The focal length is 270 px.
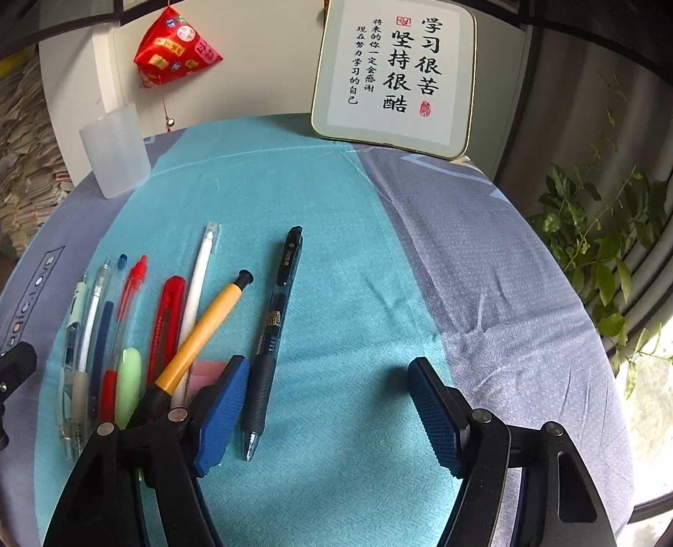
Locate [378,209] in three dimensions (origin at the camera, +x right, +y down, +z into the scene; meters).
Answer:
(0.033, -0.050, 0.207)

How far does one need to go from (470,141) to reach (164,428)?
85.5 centimetres

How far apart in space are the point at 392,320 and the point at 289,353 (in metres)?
0.055

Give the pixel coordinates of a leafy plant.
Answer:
[598,234]

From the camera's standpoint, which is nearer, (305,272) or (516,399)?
(516,399)

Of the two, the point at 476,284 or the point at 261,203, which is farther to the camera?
the point at 261,203

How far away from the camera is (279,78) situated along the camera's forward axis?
1.640ft

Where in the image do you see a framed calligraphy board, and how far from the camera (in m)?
[394,70], 0.258 m

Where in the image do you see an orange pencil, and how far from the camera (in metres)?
(203, 332), 0.116 metres

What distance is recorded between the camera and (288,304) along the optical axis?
144 millimetres

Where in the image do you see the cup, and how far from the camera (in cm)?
(114, 154), 19.7 cm

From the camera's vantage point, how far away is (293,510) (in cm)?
7.5

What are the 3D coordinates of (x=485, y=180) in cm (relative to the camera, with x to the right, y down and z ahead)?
(16.9, -10.8, 26.5)

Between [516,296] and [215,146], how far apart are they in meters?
0.358

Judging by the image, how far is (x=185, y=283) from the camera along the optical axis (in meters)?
0.150

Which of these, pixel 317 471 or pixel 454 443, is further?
pixel 317 471

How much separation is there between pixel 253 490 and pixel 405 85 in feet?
1.244

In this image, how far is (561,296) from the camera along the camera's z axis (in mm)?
156

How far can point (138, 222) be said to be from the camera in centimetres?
19.4

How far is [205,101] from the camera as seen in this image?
0.508 meters

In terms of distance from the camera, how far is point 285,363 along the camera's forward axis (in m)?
0.120

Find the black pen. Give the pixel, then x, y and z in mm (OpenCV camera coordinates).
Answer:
(272, 336), at (-30, 29, 123)
